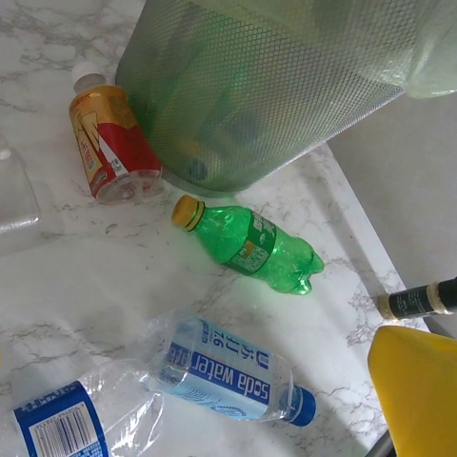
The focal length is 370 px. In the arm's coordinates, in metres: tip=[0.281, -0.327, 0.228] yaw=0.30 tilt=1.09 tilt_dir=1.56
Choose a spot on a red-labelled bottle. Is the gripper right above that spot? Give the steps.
Red-labelled bottle: at (111, 143)
Spot straight below the gripper: (27, 392)
Error right in the image: about 0.021 m
Error up in the image: about 0.189 m
Image right, in the arm's axes = (cos(yaw), sin(yaw)) = (cos(0.30), sin(0.30)) = (0.955, 0.296)
Image up, in the arm's axes = (-sin(yaw), cos(yaw)) = (-0.296, 0.955)
Move = error right * image right + error up * image up = 0.021 * (0.955, 0.296) + 0.189 * (-0.296, 0.955) = (-0.036, 0.187) m
Target = tip + move = (0.281, -0.327) + (-0.036, 0.187) = (0.245, -0.140) m
Length of the move = sqrt((-0.036)^2 + 0.187^2) = 0.190 m
Lined up (within 0.02 m)? 0.190 >= 0.02, so no
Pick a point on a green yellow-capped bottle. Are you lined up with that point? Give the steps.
Green yellow-capped bottle: at (251, 246)
Spot straight below the gripper: (27, 392)
Error right in the image: about 0.166 m
Error up in the image: about 0.131 m
Image right, in the arm's axes = (cos(yaw), sin(yaw)) = (cos(0.30), sin(0.30)) = (0.955, 0.296)
Image up, in the arm's axes = (-sin(yaw), cos(yaw)) = (-0.296, 0.955)
Move = error right * image right + error up * image up = 0.166 * (0.955, 0.296) + 0.131 * (-0.296, 0.955) = (0.120, 0.174) m
Target = tip + move = (0.281, -0.327) + (0.120, 0.174) = (0.401, -0.153) m
Length of the move = sqrt(0.120^2 + 0.174^2) = 0.211 m
Lined up (within 0.02 m)? 0.211 >= 0.02, so no
